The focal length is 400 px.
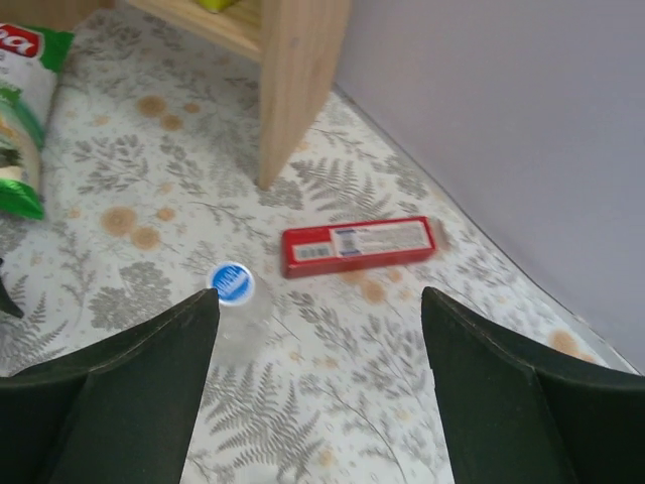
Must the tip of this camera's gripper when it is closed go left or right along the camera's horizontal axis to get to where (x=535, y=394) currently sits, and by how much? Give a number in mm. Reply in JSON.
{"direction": "right", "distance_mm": 39}

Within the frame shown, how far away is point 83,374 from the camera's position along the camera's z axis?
70 mm

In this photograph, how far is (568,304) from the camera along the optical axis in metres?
0.54

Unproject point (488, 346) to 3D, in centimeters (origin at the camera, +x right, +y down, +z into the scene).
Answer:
(3.8, 2.3, 9.0)

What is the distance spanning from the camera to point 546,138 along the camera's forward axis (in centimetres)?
43.2

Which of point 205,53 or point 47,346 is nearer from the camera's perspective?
point 47,346

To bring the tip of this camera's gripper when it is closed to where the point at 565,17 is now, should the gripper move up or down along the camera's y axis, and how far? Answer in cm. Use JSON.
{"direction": "up", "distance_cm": 22.6}

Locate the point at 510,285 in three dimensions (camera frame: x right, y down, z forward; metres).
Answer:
(0.252, 0.053, 0.528)

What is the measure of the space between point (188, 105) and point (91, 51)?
17.0cm

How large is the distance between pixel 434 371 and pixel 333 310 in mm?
344

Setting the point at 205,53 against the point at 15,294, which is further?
the point at 205,53

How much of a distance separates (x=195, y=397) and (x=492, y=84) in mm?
457

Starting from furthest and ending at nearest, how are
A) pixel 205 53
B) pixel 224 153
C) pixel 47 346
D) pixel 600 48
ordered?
pixel 205 53, pixel 224 153, pixel 47 346, pixel 600 48

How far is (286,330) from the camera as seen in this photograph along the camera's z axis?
0.45 metres

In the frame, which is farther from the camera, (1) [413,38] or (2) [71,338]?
(1) [413,38]

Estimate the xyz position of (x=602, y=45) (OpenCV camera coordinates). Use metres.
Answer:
(0.247, -0.177, 0.347)

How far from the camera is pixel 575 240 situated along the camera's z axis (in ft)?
1.56

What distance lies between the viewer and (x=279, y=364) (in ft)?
1.43

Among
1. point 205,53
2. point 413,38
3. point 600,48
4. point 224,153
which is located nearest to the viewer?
point 600,48

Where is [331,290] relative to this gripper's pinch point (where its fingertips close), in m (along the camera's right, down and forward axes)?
(0.011, 0.035, 0.333)

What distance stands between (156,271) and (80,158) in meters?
0.19

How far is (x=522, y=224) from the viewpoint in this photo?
1.713 ft

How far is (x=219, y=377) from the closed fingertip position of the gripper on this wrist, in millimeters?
317

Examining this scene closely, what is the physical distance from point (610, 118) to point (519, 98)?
90 mm

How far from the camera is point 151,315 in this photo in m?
0.44

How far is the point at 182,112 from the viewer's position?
0.56 metres

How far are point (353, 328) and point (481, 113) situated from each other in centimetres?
30.0
